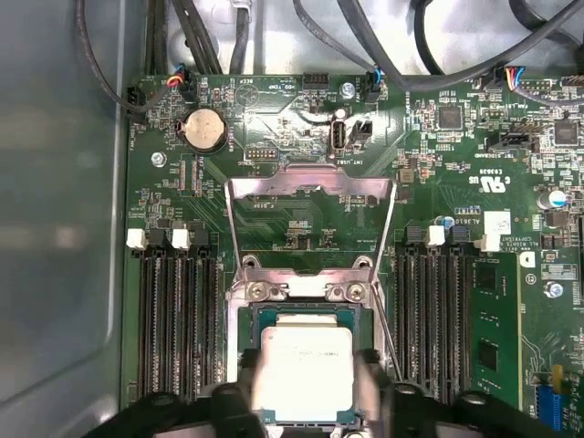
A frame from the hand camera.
* **the spot at <42, 194> camera range:** 12.4 centimeters
* **can see the coin battery:** yes
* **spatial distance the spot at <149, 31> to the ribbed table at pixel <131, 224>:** not in frame
